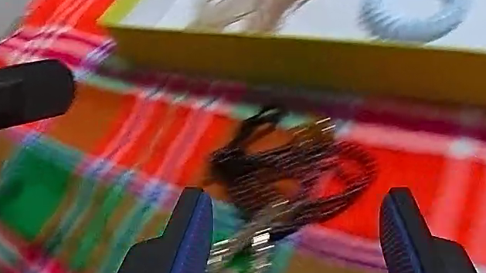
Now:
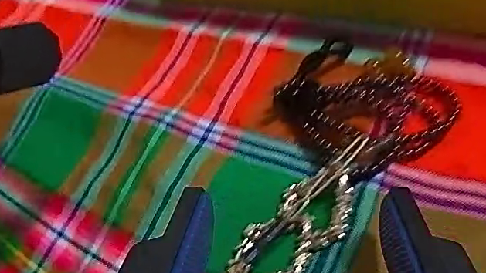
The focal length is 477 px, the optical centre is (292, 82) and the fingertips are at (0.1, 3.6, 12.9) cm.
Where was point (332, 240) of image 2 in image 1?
out of view
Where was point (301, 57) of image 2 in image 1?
[240, 123]
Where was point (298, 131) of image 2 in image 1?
[230, 193]
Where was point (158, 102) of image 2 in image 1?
[119, 162]
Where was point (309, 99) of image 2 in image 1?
[239, 165]
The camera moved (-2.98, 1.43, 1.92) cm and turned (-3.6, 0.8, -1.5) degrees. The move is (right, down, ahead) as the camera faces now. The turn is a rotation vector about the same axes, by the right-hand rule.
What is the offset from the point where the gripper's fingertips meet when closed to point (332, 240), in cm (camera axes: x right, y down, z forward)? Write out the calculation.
Match in image 1: out of view, so can't triangulate
Depth ≈ 13.8 cm
Right of the camera ≈ 1.2 cm
Down from the camera ≈ 4.8 cm
From the fingertips = (right, down, depth) - fingertips = (1.2, 4.8, 13.8) - (0.1, 3.6, 12.9) = (1.1, 1.2, 0.9) cm
Between the fingers? maybe
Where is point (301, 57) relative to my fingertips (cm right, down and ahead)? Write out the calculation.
Match in image 1: (240, 123)
Lens distortion: small
Without the rotation = (240, 123) rotated by (3.6, -0.8, 1.5) degrees = (233, 92)
Parallax in x = 233 - 301 = -68 px
Pixels from centre = 233 - 292 = -59 px
Depth = (focal length · move right - pixels from centre · move ahead) / parallax = (477 · (-2.98) - (-59) · 1.92) / (-68) = (-1421.46 - (-113.28)) / (-68) = -1308.18 / (-68) = 19.2 cm
Right of the camera = (x - centre x) · depth / focal length = (301 - 292) · 19.2 / 477 = 0.4 cm
Down from the camera = (y - centre y) · depth / focal length = (57 - 82) · 19.2 / 477 = -1.0 cm
From the fingertips = (right, down, depth) - fingertips = (0.4, -1.0, 19.2) - (0.1, 3.6, 12.9) = (0.3, -4.6, 6.3) cm
Between the fingers? no
